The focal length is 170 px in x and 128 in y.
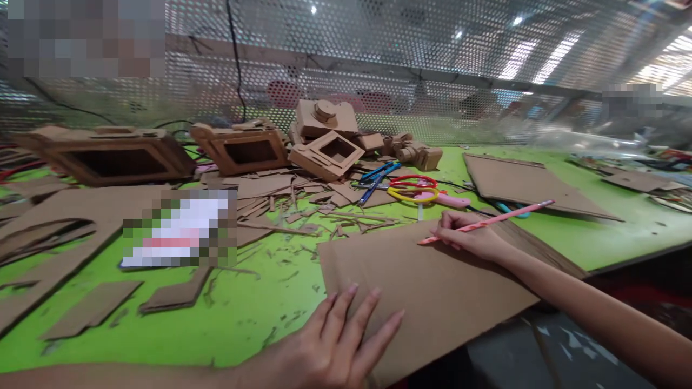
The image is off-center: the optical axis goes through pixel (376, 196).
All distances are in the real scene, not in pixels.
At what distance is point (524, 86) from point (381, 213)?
2.461ft

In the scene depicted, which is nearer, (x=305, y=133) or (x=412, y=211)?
(x=412, y=211)

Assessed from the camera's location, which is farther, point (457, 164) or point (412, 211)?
point (457, 164)

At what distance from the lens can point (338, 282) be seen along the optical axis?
20.2 cm

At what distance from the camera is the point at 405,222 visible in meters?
0.314

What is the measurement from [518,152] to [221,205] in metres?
1.027

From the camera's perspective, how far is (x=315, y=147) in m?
0.364

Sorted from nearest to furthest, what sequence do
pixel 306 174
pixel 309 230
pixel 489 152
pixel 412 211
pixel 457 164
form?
1. pixel 309 230
2. pixel 412 211
3. pixel 306 174
4. pixel 457 164
5. pixel 489 152

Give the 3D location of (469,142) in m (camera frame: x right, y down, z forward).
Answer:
(0.430, -0.329, 0.795)

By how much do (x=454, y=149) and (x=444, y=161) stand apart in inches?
6.79

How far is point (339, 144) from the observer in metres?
0.427

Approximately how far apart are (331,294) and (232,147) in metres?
0.430

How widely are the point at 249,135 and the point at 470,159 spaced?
64.7 cm

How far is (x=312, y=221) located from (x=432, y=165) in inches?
14.87

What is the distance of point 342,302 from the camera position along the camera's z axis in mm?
178

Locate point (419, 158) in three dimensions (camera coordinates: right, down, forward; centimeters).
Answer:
(12.3, -14.2, 48.6)

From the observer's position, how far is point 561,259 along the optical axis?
26.6 centimetres

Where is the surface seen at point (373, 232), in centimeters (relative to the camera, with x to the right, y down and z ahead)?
(-0.5, 7.9, 28.7)

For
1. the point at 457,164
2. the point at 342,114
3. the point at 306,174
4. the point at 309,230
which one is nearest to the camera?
the point at 309,230

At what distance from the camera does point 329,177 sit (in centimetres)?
36.9

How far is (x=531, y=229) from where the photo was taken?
1.259 ft

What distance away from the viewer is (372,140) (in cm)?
48.1

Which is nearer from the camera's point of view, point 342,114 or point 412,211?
point 412,211
